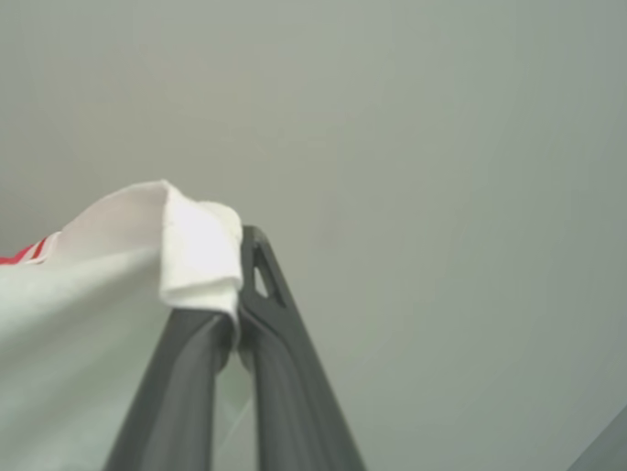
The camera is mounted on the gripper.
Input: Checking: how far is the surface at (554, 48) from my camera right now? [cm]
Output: The depth is 36.4cm.
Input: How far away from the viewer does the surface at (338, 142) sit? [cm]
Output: 38.7cm.
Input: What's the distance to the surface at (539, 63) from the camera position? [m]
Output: 0.367m.
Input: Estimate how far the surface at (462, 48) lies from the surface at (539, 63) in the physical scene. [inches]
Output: They're about 2.3in apart.
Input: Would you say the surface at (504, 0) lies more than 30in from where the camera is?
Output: No
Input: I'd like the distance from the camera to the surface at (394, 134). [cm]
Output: 38.4cm, roughly.
